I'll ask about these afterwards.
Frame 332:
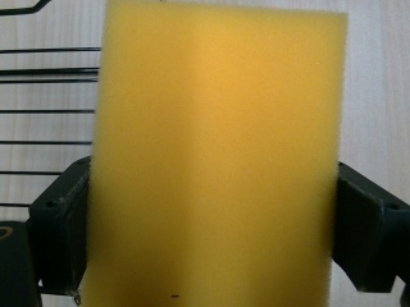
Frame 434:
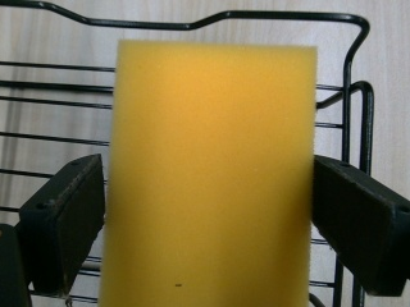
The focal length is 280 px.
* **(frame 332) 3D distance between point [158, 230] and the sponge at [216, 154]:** 25 millimetres
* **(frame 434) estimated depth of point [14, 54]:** 157 millimetres
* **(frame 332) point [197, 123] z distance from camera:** 71 millimetres
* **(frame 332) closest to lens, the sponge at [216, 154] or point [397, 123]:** the sponge at [216, 154]
